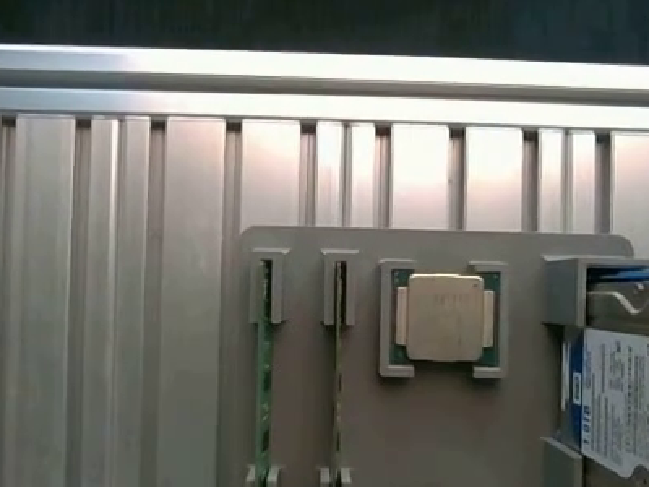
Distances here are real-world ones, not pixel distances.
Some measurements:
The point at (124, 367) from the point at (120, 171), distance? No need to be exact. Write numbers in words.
ten centimetres
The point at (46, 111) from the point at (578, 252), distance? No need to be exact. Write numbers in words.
twenty-nine centimetres
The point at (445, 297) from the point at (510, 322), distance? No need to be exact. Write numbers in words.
four centimetres
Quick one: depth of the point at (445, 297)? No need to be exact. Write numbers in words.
thirty-two centimetres
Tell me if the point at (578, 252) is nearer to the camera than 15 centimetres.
no
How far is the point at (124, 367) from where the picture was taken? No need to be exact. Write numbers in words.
thirty-three centimetres
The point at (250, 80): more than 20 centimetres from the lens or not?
yes
